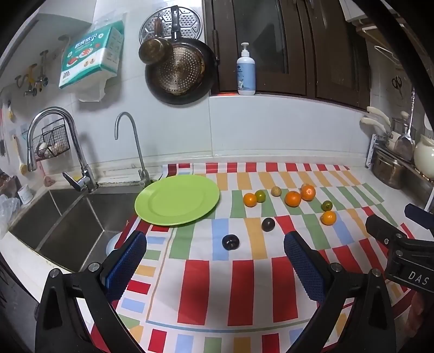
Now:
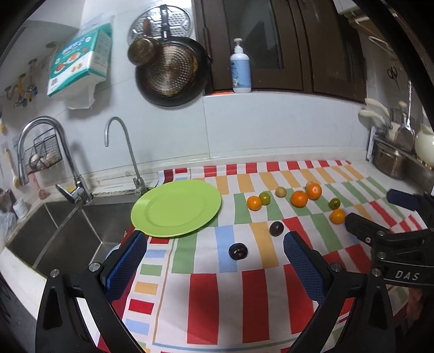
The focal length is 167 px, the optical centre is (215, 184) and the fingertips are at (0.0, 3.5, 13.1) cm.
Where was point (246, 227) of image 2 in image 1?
[240, 221]
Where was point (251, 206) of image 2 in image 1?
[247, 203]
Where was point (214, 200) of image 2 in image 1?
[213, 195]
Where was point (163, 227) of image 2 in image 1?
[164, 217]
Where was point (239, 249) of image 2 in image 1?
[231, 240]
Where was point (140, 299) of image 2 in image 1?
[138, 280]
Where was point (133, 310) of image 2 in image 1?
[131, 290]
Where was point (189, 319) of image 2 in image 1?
[181, 301]
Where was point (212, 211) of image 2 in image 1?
[210, 204]
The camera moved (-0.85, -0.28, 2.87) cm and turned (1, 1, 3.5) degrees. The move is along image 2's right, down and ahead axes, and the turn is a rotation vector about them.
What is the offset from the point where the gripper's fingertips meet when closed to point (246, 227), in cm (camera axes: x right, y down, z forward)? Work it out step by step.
In image 1: (240, 221)
Lens distortion: small
Without the rotation = (240, 221) rotated by (-1, -1, -3.5) degrees = (239, 222)
Shift in x = 239 - 246 = -7 px, too small to triangulate
Estimated depth: about 31.9 cm
Right of the camera: about 6.1 cm
Down from the camera: about 8.4 cm
Offset = (right, down, depth) - fingertips = (6.1, 8.4, 31.9) - (0.0, 3.5, 13.1) = (6.1, 4.9, 18.8) cm
Between the fingers? no
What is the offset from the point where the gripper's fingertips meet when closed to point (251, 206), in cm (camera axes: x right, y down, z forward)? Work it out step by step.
In image 1: (247, 203)
Lens distortion: small
Without the rotation = (247, 203) rotated by (-1, -1, -3.5) degrees = (245, 204)
Shift in x = 245 - 251 = -6 px, too small to triangulate
Estimated depth: about 35.2 cm
Right of the camera: about 7.8 cm
Down from the camera: about 4.8 cm
Offset = (right, down, depth) - fingertips = (7.8, 4.8, 35.2) - (0.0, 3.5, 13.1) = (7.8, 1.3, 22.1) cm
Between the fingers? no
